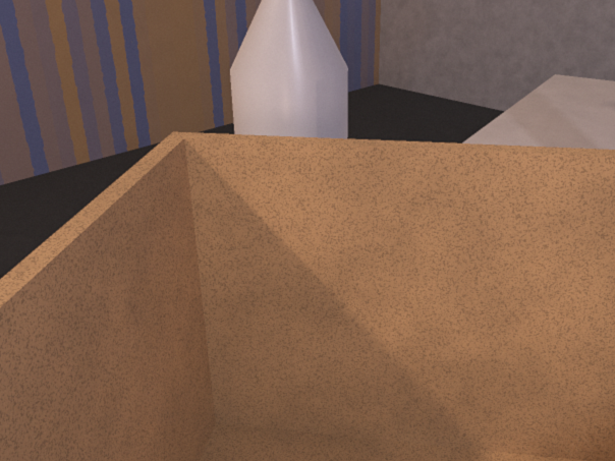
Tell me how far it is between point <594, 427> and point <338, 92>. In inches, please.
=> 11.3 in
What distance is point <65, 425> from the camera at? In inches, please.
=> 10.3 in
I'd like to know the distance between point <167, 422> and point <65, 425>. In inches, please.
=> 4.6 in
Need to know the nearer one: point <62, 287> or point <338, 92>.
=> point <62, 287>
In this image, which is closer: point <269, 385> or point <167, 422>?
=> point <167, 422>
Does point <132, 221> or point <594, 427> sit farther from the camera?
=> point <594, 427>
